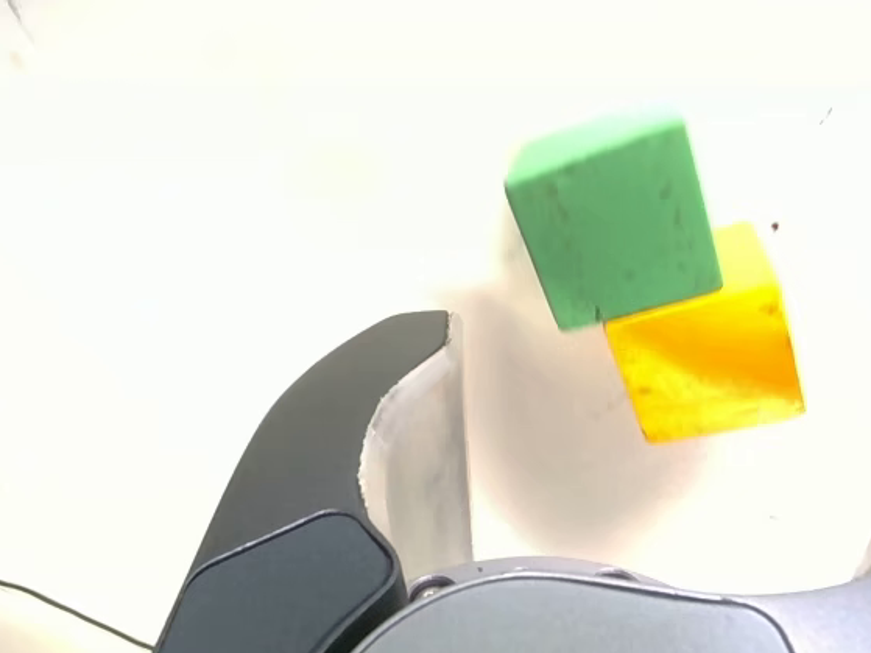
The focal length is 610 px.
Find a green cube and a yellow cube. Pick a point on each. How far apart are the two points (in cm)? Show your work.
Green cube: pixel (620, 211), depth ≈ 13.5 cm
Yellow cube: pixel (709, 346), depth ≈ 14.8 cm
Offset in the image plane ≈ 3.9 cm
Depth offset = 14.8 - 13.5 = 1.3 cm
Straight-line distance = √(offset in the image plane² + depth offset²) = √(3.9² + 1.3²) = 4.1 cm
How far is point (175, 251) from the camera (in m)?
0.215
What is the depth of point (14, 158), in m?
0.209
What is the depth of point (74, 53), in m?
0.183
